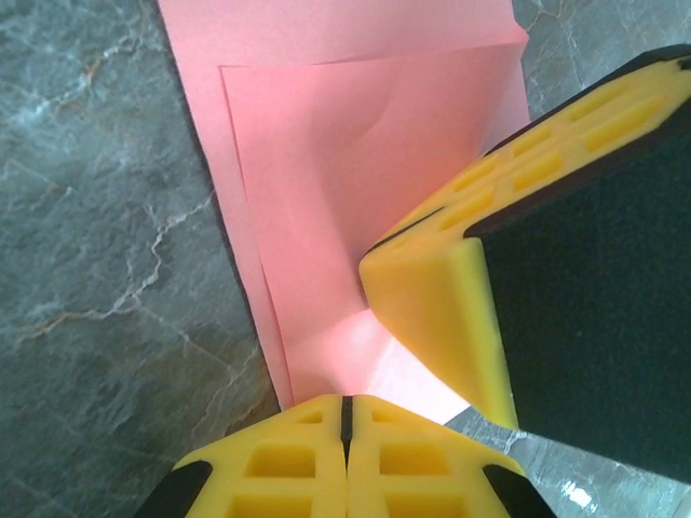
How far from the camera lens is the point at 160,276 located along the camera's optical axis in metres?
0.075

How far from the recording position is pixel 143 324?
0.074 metres

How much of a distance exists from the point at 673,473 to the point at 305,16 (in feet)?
0.330

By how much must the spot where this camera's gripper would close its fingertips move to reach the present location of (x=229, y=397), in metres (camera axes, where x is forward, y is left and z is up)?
(-0.011, 0.023, 0.008)

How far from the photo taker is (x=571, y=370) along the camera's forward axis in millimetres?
61

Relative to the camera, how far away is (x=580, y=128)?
6.7cm

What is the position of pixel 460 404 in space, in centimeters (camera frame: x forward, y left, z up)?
(11.5, -3.3, -3.9)

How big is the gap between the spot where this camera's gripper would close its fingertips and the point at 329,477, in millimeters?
34

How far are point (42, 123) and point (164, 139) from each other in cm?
1.8

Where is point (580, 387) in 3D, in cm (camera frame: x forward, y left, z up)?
(6.1, -3.5, -1.9)

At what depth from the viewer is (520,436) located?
13.0 cm

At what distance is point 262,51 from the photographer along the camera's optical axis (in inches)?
3.21

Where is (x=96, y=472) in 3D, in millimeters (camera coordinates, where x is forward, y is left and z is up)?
(71, 41, -36)

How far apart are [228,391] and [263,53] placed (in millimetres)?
66

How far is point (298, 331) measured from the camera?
0.089 metres

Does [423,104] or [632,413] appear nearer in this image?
[632,413]

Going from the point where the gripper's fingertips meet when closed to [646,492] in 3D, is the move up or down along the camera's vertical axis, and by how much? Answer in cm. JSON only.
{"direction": "down", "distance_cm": 6.2}

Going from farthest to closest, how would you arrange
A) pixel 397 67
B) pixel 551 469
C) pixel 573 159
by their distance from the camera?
pixel 551 469 > pixel 397 67 > pixel 573 159

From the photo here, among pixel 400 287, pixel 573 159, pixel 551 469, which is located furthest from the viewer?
pixel 551 469

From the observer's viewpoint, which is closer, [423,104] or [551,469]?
[423,104]

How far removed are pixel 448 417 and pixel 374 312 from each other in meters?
0.042

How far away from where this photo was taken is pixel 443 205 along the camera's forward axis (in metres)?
0.084

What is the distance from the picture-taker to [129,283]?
0.072 meters

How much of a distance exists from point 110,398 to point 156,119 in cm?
4.8

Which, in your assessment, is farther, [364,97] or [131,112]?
[364,97]

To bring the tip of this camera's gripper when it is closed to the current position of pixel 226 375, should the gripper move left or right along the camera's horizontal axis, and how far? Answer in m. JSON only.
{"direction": "left", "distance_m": 0.023}

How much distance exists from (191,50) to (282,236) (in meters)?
0.037
